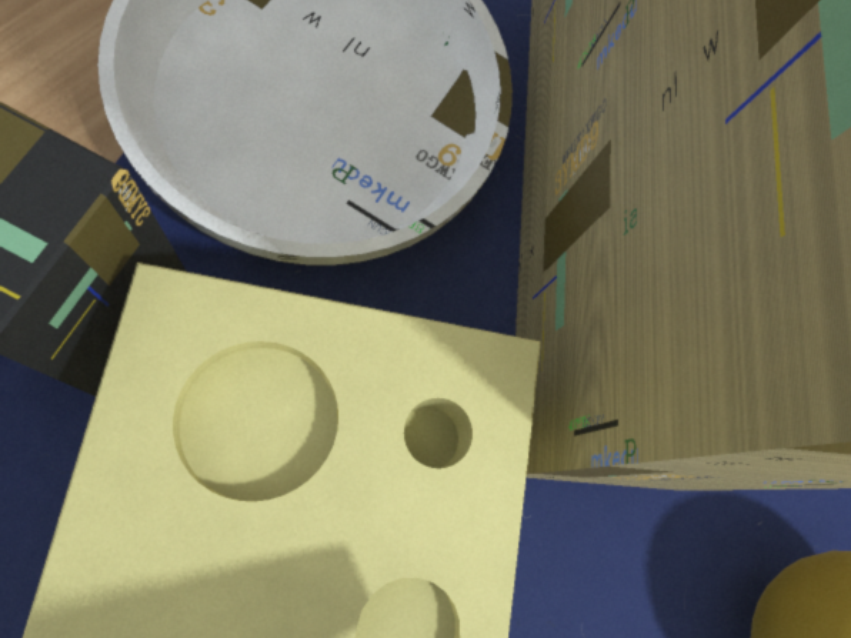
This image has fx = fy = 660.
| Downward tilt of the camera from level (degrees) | 73 |
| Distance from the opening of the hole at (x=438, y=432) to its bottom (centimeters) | 1.5 |
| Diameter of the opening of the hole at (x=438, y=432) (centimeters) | 1.5 |
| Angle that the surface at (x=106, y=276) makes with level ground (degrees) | 90 |
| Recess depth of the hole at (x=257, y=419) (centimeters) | 0.7 |
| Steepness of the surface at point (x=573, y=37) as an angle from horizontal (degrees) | 90 |
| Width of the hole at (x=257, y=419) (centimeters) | 3.2 |
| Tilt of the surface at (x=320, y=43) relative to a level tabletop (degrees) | 0 |
